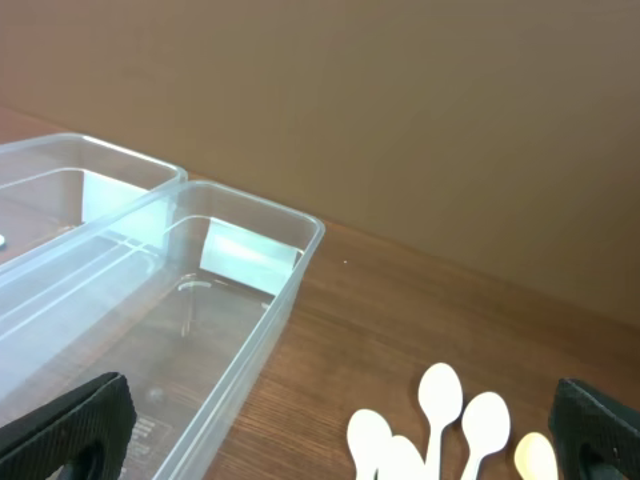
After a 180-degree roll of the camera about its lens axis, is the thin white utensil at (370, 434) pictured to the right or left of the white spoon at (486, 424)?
Right.
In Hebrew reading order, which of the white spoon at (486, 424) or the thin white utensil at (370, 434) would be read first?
The white spoon.
